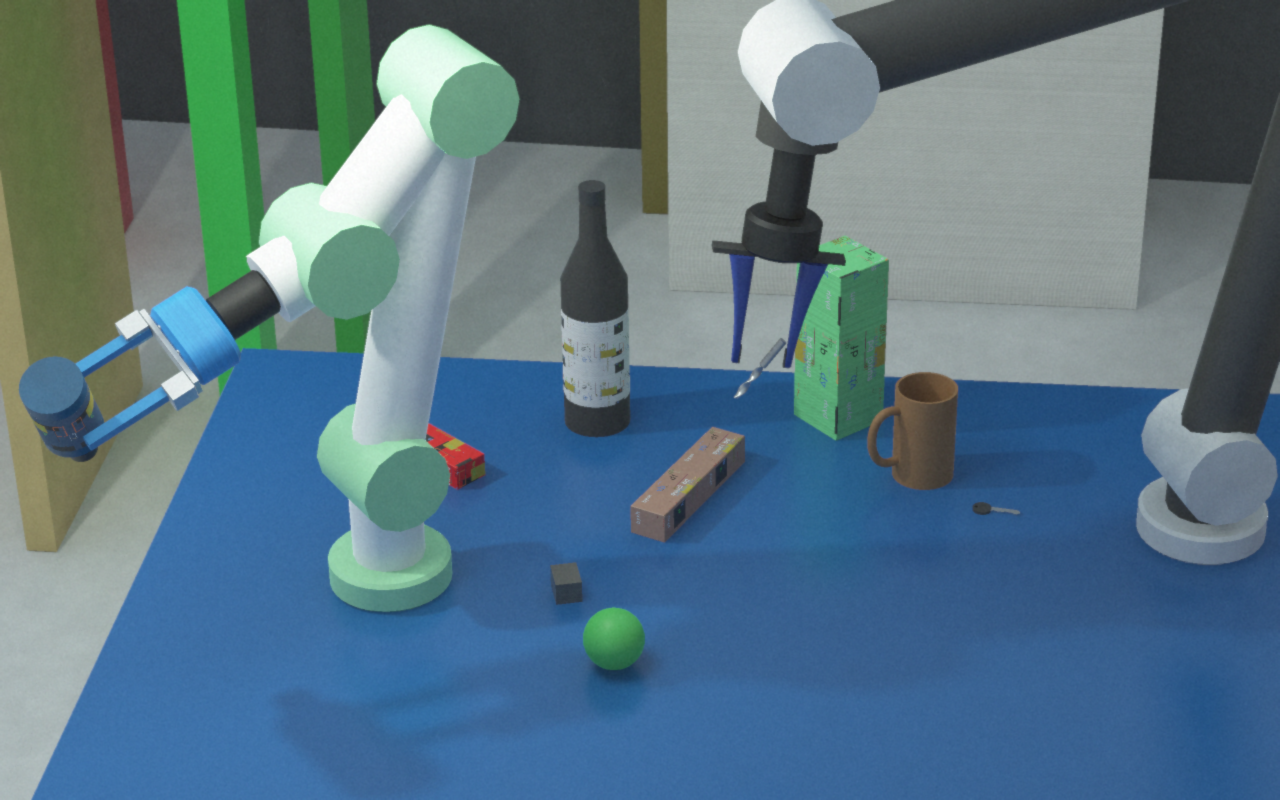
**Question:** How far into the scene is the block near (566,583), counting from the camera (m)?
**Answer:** 2.82 meters

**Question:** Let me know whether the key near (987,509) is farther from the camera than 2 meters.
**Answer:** Yes

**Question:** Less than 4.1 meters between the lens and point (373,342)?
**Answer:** Yes

